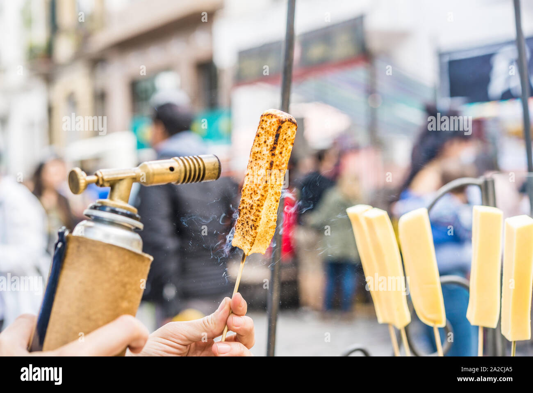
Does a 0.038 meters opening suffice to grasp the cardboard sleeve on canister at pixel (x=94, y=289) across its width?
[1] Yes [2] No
2

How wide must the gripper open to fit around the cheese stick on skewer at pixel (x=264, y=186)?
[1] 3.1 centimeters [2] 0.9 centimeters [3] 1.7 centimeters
1

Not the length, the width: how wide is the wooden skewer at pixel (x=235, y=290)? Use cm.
0.4 centimeters.

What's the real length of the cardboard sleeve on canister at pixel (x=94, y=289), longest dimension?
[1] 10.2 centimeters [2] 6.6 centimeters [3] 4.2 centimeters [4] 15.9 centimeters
1

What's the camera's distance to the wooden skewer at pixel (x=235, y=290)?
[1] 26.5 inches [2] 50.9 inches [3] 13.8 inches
1

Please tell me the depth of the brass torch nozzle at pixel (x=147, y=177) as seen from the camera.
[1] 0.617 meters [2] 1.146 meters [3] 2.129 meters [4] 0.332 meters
1

